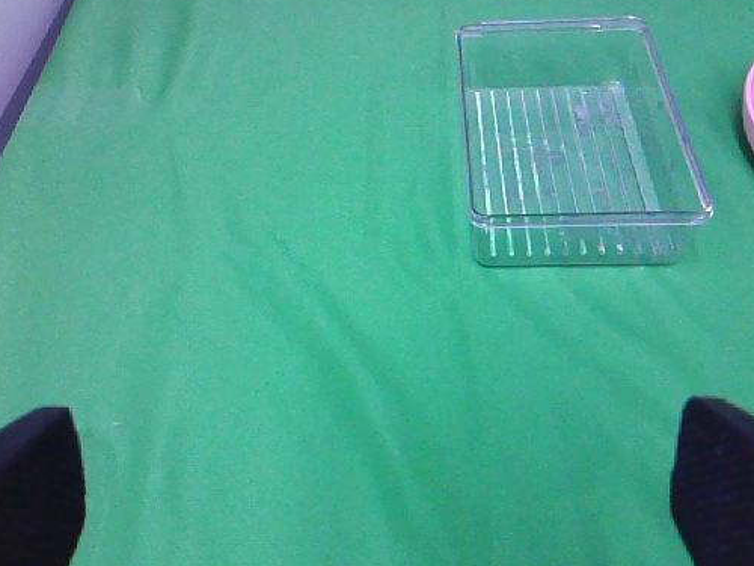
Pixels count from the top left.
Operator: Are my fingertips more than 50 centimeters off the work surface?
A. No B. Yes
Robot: A
